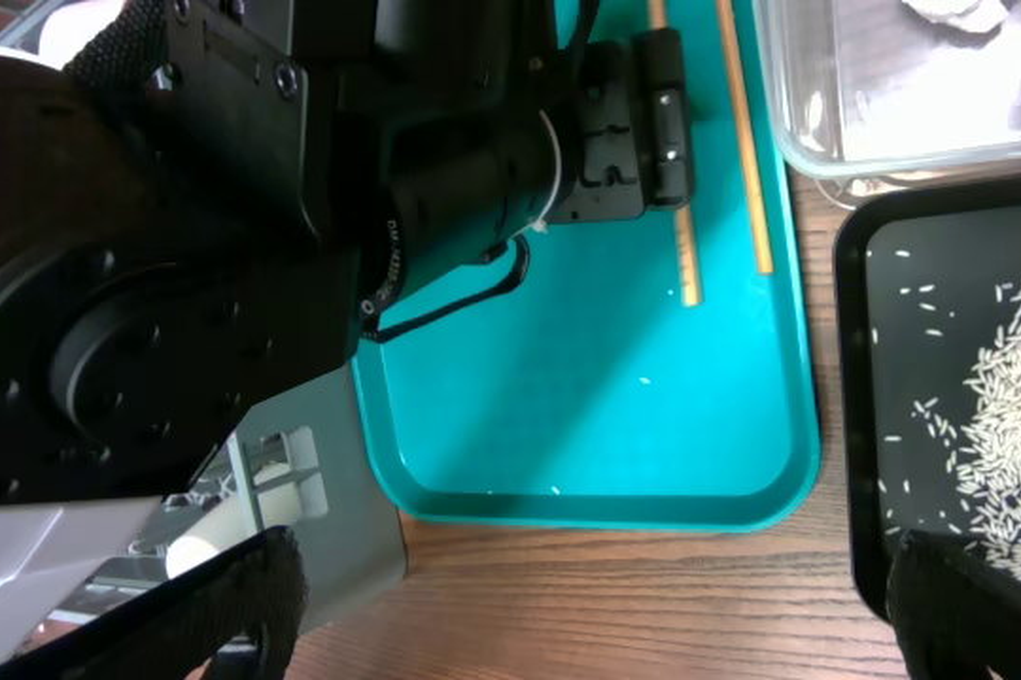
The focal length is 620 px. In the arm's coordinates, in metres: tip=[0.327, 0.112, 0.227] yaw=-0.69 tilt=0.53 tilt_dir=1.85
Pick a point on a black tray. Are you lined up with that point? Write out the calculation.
Black tray: at (970, 252)
Where the gripper would land: (796, 353)
Gap right in the picture ~ 0.069 m
Gap up in the picture ~ 0.048 m
Picture right, in the arm's axes = (cos(yaw), sin(yaw)) = (cos(-0.69), sin(-0.69)) = (0.771, -0.637)
Picture up, in the arm's axes = (-sin(yaw), cos(yaw)) = (0.637, 0.771)
Move = gap right * picture right + gap up * picture up = 0.069 * (0.771, -0.637) + 0.048 * (0.637, 0.771) = (0.084, -0.007) m
New position = tip + move = (0.327, 0.112) + (0.084, -0.007) = (0.411, 0.105) m
Distance to move = sqrt(0.084**2 + (-0.007)**2) = 0.084 m
Lined up (within 0.02 m)? 0.084 >= 0.02, so no
